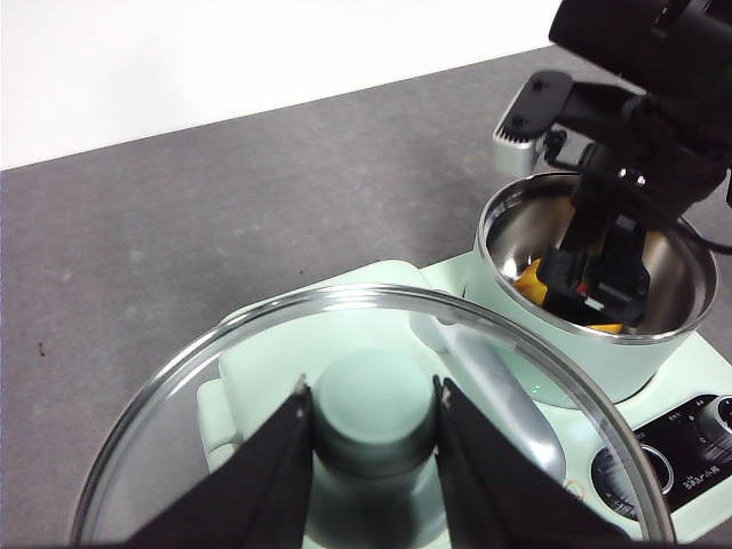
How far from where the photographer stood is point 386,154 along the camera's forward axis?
650mm

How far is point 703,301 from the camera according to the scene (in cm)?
34.2

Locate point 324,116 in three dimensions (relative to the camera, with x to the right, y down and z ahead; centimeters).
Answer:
(-6.8, -21.5, 70.1)

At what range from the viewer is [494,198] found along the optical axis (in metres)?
0.380

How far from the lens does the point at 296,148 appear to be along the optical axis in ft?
2.136

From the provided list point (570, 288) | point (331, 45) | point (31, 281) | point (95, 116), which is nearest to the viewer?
point (570, 288)

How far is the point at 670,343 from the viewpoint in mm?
320

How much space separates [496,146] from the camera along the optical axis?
11.29 inches

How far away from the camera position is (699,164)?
263 mm

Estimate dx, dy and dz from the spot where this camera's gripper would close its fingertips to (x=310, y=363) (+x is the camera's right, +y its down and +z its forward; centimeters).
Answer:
(-2.8, 0.8, 9.7)

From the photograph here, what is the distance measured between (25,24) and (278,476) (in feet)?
1.982

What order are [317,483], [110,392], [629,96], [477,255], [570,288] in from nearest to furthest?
[317,483] < [629,96] < [570,288] < [477,255] < [110,392]

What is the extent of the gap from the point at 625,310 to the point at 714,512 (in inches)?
5.54

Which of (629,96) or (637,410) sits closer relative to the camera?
(629,96)

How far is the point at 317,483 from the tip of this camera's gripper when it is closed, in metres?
0.023

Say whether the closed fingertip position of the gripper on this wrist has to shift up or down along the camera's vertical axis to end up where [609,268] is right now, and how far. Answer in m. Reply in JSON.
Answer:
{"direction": "up", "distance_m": 0.034}

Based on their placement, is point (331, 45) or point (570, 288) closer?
point (570, 288)

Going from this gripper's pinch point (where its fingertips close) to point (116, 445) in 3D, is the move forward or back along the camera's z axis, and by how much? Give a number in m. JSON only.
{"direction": "forward", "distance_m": 0.034}

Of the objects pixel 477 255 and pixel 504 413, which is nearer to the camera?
pixel 504 413

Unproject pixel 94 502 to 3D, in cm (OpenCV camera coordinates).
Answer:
(-7.9, 6.4, 14.7)

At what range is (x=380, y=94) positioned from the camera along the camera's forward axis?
2.438 ft

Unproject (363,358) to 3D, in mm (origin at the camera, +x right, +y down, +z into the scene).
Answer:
(-3, 20, 123)

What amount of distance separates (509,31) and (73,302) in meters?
0.710

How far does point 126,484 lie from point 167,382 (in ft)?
0.105

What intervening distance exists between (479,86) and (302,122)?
27.3 centimetres

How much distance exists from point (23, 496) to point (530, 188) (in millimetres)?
431

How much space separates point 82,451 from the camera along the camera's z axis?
391 millimetres
